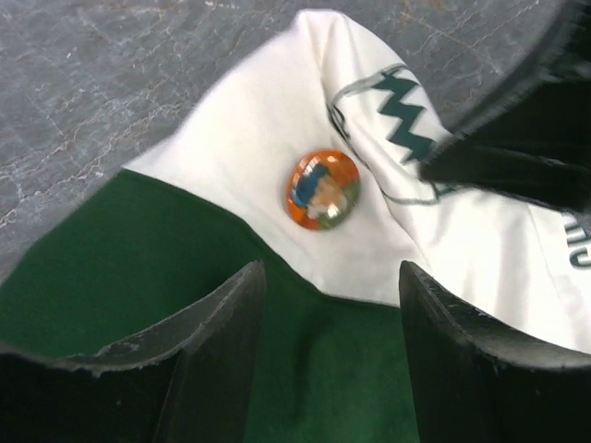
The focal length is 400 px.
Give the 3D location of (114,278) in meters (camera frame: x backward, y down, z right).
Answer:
(-0.203, 0.028, -0.087)

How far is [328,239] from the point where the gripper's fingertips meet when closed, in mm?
62

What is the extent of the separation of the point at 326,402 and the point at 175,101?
0.184 meters

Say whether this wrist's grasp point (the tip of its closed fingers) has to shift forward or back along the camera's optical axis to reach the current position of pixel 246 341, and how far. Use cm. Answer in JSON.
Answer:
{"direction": "back", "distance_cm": 3.3}

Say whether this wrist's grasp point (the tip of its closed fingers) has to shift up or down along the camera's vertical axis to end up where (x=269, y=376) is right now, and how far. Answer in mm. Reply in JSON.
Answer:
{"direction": "down", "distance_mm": 53}

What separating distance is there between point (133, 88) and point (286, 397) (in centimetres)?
18.8

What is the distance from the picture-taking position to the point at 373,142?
0.205 metres

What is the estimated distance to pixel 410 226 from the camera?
20.2 centimetres

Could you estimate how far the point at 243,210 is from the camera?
0.210m

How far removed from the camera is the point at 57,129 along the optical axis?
0.228m

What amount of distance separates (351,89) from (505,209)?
10.8 centimetres

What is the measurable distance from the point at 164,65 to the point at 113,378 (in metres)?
0.230

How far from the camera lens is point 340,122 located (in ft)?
0.679

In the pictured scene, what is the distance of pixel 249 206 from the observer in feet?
0.690

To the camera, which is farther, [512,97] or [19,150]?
[19,150]

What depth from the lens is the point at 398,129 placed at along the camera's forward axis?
0.669ft

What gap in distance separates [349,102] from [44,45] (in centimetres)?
17.5

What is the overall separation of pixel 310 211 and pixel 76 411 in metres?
0.160

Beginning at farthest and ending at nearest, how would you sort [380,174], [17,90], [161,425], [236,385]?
[17,90]
[380,174]
[236,385]
[161,425]

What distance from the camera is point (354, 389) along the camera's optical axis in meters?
0.189

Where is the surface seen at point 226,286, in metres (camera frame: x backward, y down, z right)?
(-0.120, 0.019, -0.020)

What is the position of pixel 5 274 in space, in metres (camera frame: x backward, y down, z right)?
(-0.210, 0.026, -0.142)

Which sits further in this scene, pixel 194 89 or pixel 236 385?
pixel 194 89

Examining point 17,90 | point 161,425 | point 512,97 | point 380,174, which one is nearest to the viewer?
point 161,425

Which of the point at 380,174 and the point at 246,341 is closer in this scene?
the point at 246,341

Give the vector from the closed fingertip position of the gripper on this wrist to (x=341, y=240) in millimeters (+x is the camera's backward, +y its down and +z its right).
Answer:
(-61, -9, 10)

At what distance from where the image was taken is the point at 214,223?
0.210 metres
